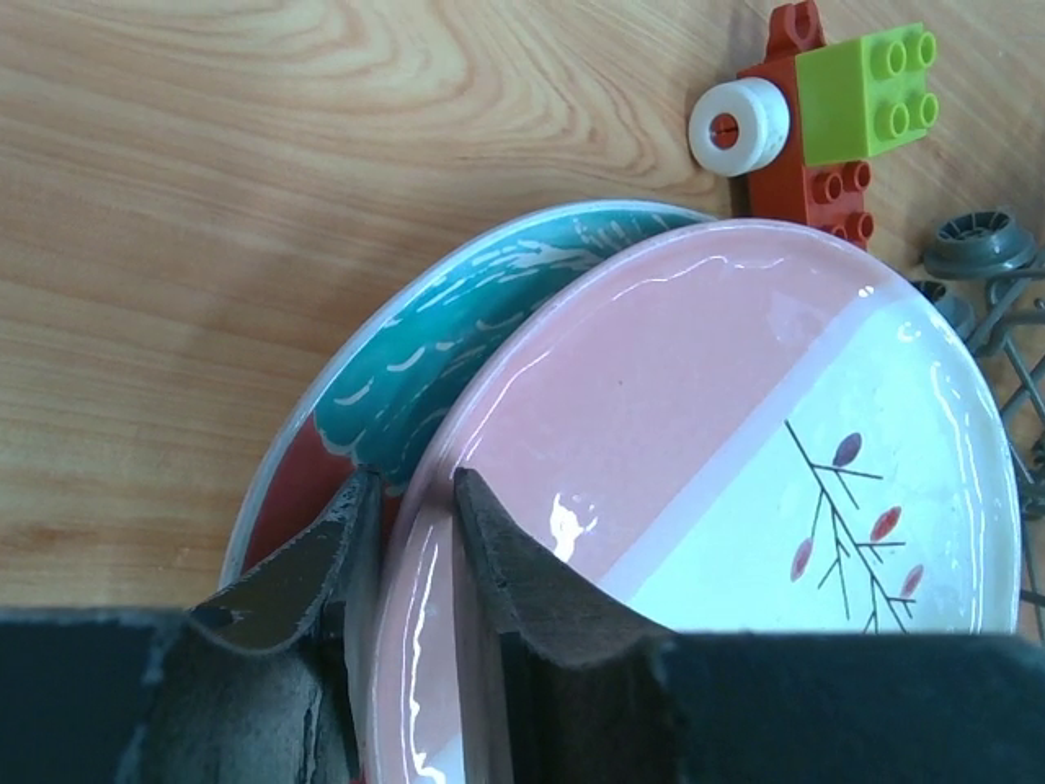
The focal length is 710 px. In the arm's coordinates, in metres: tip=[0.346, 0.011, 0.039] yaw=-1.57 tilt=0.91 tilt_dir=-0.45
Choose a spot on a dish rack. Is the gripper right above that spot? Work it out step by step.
Dish rack: pixel (985, 257)
Spot straight below the gripper: (354, 455)
Error right in the image ≈ 0.262 m
Error up in the image ≈ 0.065 m
Image right, in the arm's axes = (cos(yaw), sin(yaw)) = (cos(-1.57), sin(-1.57)) = (0.001, -1.000)
Image up, in the arm's axes = (-sin(yaw), cos(yaw)) = (1.000, 0.001)
Move = error right * image right + error up * image up = 0.262 * (0.001, -1.000) + 0.065 * (1.000, 0.001) = (0.065, -0.262) m
New position = tip + move = (0.346, 0.011) + (0.065, -0.262) = (0.411, -0.251) m
Distance to move = sqrt(0.065^2 + (-0.262)^2) = 0.270 m
Lined up (within 0.02 m)? 0.270 >= 0.02, so no
